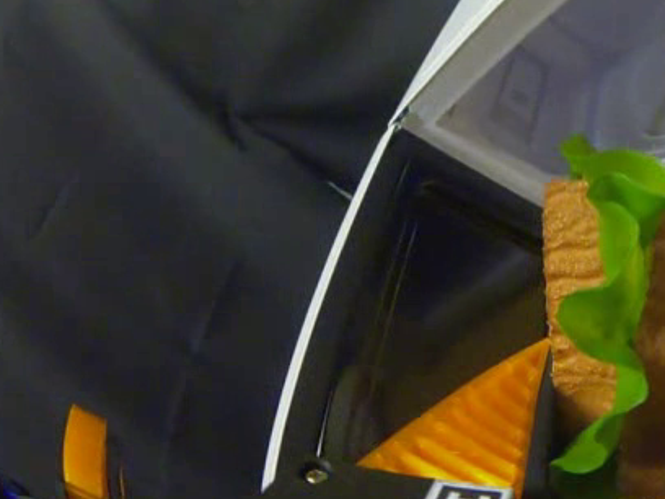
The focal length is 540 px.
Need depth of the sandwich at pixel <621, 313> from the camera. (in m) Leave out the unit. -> 0.101
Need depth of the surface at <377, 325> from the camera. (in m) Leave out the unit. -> 0.326
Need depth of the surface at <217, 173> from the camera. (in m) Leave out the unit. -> 1.328
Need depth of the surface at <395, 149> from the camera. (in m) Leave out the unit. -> 0.376
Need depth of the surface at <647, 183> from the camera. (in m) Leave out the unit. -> 0.100
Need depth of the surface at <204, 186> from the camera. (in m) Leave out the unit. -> 1.351
